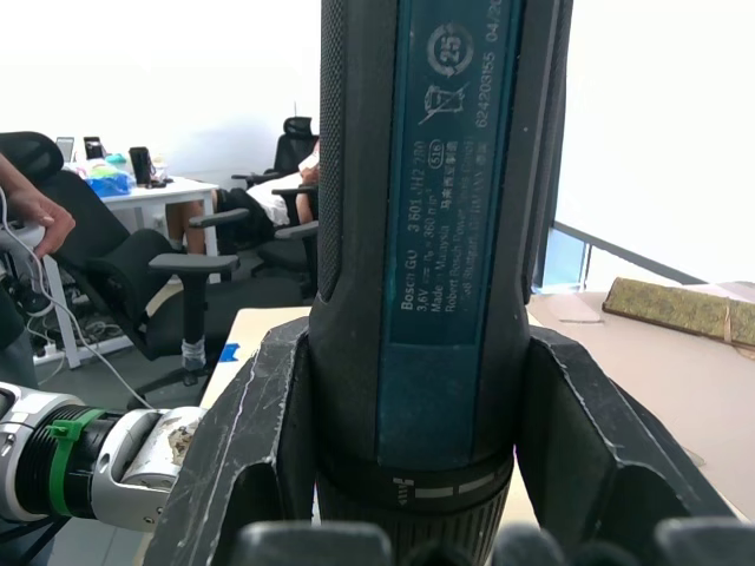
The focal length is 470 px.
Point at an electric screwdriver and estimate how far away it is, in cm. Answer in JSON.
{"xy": [433, 97], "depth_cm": 5.9}
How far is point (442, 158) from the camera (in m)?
0.060
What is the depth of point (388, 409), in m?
0.070
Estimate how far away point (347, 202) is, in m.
0.064
